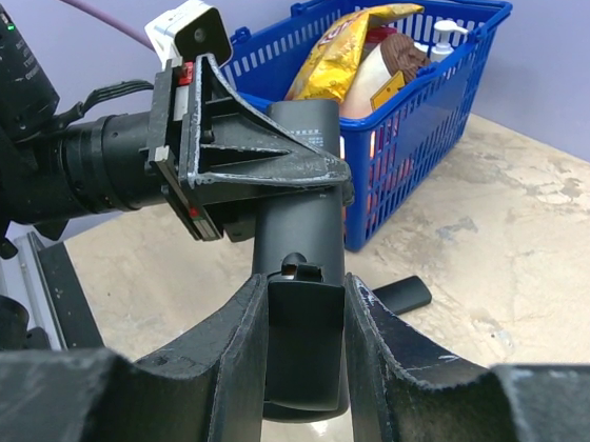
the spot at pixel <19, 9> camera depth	48 cm
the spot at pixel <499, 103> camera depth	70 cm
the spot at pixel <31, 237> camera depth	62 cm
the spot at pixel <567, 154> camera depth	63 cm
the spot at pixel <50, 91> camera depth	24 cm
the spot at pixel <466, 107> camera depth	61 cm
